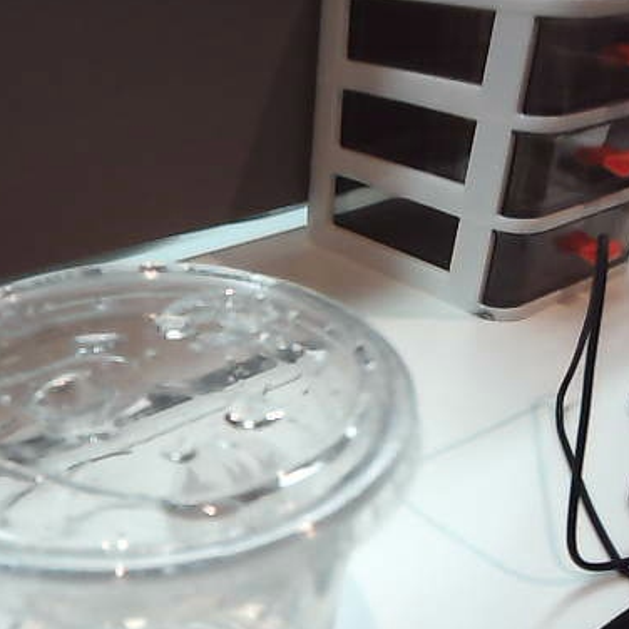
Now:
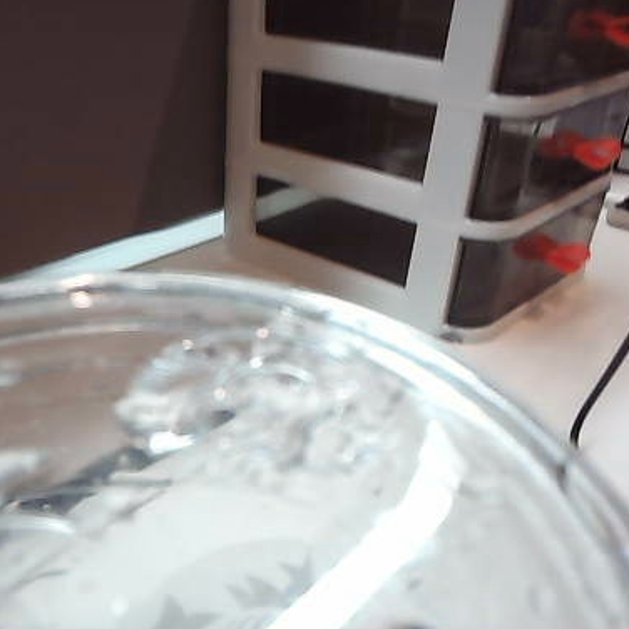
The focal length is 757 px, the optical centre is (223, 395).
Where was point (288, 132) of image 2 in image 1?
[364, 141]
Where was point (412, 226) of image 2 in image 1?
[456, 220]
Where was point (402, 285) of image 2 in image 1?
[447, 269]
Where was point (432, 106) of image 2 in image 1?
[472, 122]
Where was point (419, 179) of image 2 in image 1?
[462, 182]
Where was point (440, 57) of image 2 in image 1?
[479, 83]
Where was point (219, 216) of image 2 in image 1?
[304, 209]
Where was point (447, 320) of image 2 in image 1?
[482, 300]
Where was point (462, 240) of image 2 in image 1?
[495, 232]
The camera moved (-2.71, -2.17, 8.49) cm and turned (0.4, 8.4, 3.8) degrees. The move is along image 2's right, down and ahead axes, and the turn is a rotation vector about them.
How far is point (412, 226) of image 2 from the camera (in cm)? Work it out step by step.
In image 1: (456, 220)
Lens distortion: small
Without the rotation = (456, 220) rotated by (-0.4, -8.4, -3.8) degrees = (327, 220)
Disparity in x = 327 − 412 = -85 px
Pixels from centre = 327 − 223 = 104 px
Depth = (focal length × move right − pixels from centre × move ahead) / disparity = (757 × (-2.71) − 104 × 8.49) / (-85) = (-2051.47 − 882.96) / (-85) = -2934.43 / (-85) = 34.5 cm
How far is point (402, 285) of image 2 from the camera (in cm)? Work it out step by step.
In image 1: (447, 269)
Lens distortion: small
Without the rotation = (447, 269) rotated by (-0.4, -8.4, -3.8) degrees = (322, 268)
Disparity in x = 322 − 402 = -80 px
Pixels from centre = 322 − 223 = 99 px
Depth = (focal length × move right − pixels from centre × move ahead) / disparity = (757 × (-2.71) − 99 × 8.49) / (-80) = (-2051.47 − 840.51) / (-80) = -2891.98 / (-80) = 36.1 cm
